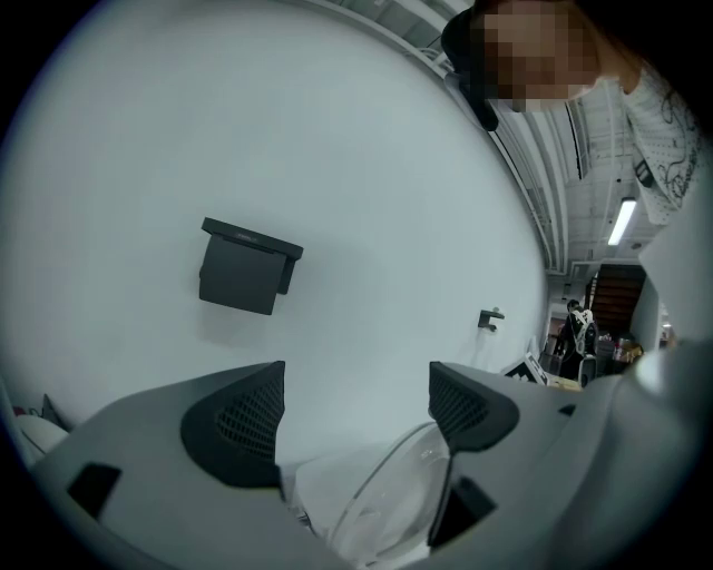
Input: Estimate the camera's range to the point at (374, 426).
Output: The distance between the lens and the point at (374, 426) is 50.3 centimeters.
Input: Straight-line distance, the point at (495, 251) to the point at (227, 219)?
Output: The segment joining the point at (495, 251) and the point at (227, 219) has a length of 128.6 centimeters.
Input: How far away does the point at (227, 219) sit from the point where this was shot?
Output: The distance between the lens and the point at (227, 219) is 29.1 centimeters.
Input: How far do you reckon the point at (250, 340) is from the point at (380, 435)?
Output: Measured point to point, the point at (250, 340) and the point at (380, 435) are 60.4 centimeters apart.
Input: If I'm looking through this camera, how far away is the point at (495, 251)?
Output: The point at (495, 251) is at a depth of 87.6 centimeters.
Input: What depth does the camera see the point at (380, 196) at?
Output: The point at (380, 196) lies at roughly 46.1 centimeters from the camera.
